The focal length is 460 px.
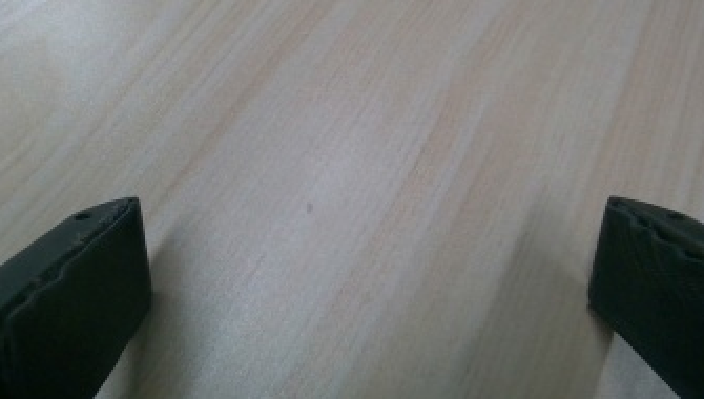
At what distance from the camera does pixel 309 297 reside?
0.10 meters

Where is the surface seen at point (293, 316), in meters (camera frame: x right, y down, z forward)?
(-0.013, 0.025, 0.097)

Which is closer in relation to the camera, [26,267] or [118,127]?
[26,267]

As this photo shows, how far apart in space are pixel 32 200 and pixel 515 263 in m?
0.11

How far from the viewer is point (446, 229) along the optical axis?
0.351ft

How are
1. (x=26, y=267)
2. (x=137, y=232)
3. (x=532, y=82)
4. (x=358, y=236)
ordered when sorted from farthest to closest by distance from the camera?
(x=532, y=82) → (x=358, y=236) → (x=137, y=232) → (x=26, y=267)

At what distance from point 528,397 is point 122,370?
0.08 meters

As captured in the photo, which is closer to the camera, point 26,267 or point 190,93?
point 26,267

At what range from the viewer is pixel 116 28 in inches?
5.02

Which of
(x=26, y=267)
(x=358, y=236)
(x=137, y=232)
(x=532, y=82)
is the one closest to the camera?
(x=26, y=267)

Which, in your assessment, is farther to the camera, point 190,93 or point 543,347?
point 190,93

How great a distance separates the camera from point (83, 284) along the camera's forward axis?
0.217 ft

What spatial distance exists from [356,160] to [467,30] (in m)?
0.06

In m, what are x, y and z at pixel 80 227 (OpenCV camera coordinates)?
(-0.045, 0.005, 0.072)

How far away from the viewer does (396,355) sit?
0.10 m

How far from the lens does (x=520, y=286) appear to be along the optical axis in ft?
0.34

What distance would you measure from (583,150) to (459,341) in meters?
0.06

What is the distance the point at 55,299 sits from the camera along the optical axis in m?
0.06

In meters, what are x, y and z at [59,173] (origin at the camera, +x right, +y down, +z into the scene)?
(-0.072, -0.006, 0.108)

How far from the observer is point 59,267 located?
63 millimetres

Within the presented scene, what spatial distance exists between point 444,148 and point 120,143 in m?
0.08

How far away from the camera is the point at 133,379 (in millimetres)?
90

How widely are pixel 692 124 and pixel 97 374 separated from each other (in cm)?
14.6
